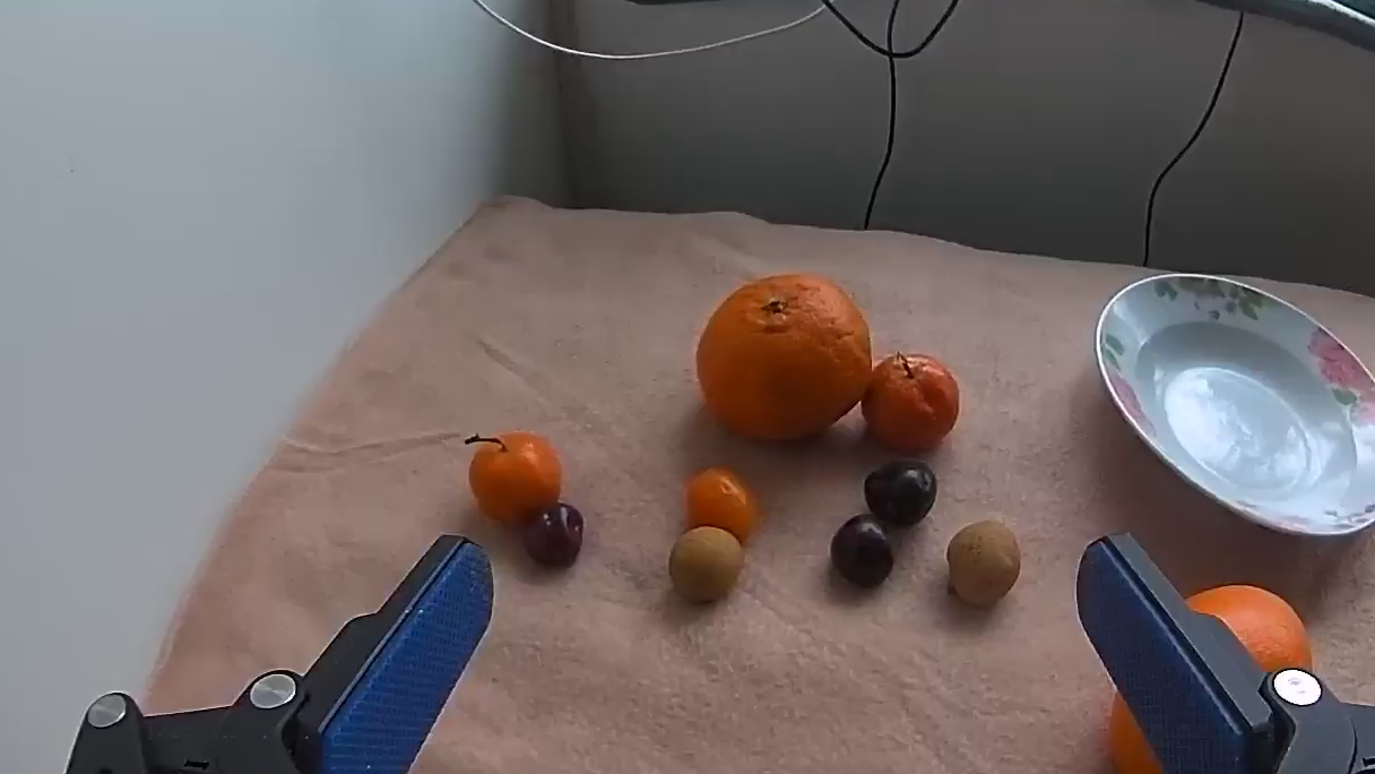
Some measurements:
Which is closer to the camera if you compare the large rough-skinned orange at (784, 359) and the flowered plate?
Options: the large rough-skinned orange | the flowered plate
the large rough-skinned orange
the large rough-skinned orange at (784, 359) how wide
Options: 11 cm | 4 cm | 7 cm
7 cm
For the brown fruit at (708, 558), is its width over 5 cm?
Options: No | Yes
No
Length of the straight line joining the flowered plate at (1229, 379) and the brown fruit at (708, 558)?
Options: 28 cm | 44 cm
28 cm
